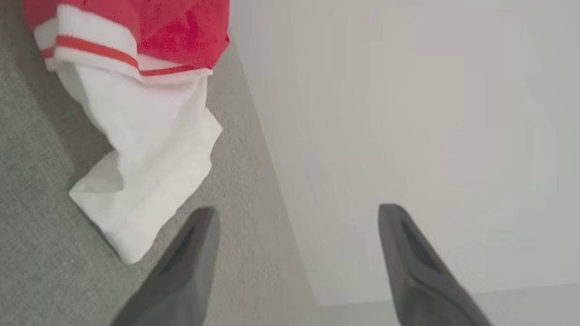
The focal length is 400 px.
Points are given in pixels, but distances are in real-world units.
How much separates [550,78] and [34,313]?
583 mm

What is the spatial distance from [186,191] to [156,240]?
0.030 meters

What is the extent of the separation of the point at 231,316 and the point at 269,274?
79mm

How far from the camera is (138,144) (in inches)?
6.84

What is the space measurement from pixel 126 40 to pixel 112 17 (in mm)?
14

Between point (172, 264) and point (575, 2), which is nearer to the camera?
point (172, 264)

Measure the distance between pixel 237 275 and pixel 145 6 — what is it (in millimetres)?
193

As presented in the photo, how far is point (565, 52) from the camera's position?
18.98 inches

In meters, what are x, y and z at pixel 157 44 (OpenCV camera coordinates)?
(-0.073, -0.065, 0.220)

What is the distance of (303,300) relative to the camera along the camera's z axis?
447 millimetres

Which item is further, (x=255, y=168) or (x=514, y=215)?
(x=514, y=215)

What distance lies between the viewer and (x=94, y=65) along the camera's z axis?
0.472 ft

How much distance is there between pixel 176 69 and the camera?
23.8 centimetres

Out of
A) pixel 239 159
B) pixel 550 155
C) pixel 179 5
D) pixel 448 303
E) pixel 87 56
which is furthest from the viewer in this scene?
pixel 550 155

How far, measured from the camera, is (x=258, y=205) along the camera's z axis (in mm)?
359

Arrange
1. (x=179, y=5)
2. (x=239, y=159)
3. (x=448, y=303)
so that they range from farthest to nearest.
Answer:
(x=239, y=159) → (x=179, y=5) → (x=448, y=303)

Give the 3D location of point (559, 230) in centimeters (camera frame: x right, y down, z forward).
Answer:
(43.5, 10.9, 64.0)

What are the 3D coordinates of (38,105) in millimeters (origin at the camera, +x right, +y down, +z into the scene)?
(-101, -23, 162)

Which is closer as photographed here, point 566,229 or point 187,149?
point 187,149

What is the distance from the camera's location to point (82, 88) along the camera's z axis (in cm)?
14.2

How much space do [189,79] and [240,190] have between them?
0.372ft

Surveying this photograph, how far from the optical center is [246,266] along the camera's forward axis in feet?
1.023

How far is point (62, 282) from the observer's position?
162 mm
